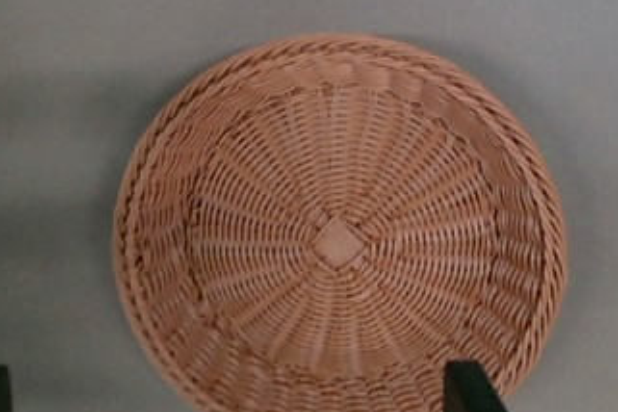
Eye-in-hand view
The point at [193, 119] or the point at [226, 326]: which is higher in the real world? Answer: It's the point at [193, 119].
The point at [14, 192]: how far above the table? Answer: Its height is 0.0 inches.
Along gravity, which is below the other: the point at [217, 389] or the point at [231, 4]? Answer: The point at [231, 4] is lower.
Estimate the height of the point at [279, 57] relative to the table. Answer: Its height is 2.0 inches.
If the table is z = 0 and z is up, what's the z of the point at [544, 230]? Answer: Its height is 2.1 inches.
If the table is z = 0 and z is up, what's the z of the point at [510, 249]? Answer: It's 1.0 inches up.
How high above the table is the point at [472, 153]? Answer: It's 0.6 inches up.
